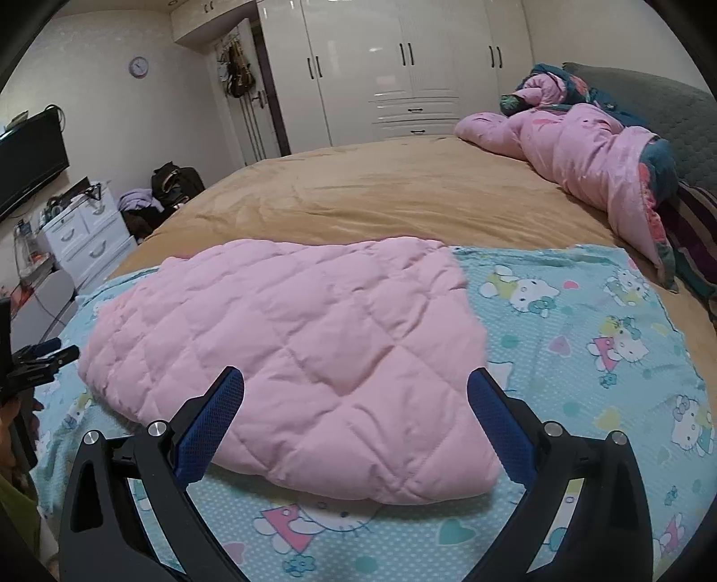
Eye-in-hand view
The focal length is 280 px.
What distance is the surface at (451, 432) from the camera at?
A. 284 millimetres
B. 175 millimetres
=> B.
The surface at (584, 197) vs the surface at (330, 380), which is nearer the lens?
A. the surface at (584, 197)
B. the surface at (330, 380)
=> B.
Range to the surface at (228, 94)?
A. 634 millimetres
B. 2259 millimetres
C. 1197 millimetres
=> B.
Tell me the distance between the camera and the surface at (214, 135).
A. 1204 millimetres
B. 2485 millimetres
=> B.
